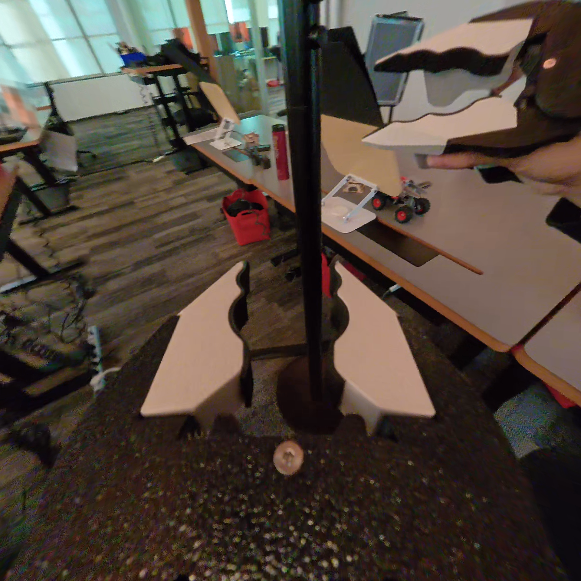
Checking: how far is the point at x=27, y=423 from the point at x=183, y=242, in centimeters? Around 148.9cm, point to point.
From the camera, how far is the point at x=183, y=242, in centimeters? That's 216.9cm.
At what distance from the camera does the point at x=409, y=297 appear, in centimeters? About 73.4cm from the camera.
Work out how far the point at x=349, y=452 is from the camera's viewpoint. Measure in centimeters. The camera is 5.1cm from the point at x=349, y=452.
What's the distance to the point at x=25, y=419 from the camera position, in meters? Looks like 1.219m.
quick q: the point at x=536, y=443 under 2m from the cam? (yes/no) Yes
